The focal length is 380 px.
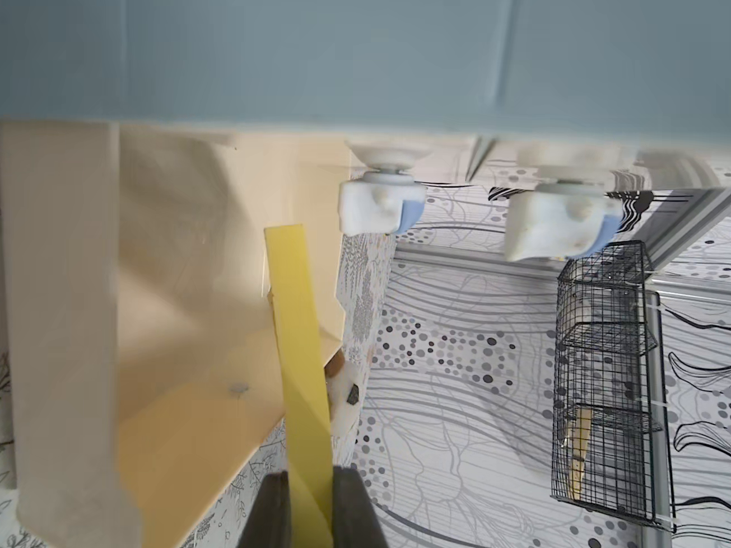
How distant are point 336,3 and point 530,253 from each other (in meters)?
0.094

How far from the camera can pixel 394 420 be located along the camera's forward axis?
2.434 ft

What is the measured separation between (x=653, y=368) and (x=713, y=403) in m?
0.120

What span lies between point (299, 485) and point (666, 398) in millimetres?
817

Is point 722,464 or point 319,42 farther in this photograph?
point 722,464

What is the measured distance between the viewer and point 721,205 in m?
0.538

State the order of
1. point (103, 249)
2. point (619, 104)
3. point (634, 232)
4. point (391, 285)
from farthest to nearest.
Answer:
point (391, 285) > point (634, 232) > point (103, 249) > point (619, 104)

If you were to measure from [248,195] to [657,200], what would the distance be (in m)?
0.624

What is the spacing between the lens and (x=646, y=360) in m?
0.677

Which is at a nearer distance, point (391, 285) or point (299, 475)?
point (299, 475)

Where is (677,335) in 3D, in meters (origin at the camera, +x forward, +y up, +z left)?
(0.744, -0.097, -0.521)

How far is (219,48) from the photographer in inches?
2.10

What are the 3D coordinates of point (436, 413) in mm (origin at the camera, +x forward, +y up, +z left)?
(740, -245, -125)

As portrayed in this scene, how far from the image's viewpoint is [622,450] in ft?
2.066

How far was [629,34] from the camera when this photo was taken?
0.145 ft

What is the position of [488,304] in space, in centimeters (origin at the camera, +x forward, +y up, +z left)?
(80.8, -5.6, -23.6)

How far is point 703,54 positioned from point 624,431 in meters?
0.729

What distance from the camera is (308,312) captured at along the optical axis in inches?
3.77

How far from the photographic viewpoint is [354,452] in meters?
0.725

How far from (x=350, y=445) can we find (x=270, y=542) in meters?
0.616

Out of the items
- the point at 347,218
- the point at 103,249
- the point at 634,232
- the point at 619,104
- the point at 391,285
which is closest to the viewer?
the point at 619,104

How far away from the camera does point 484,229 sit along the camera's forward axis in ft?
2.472
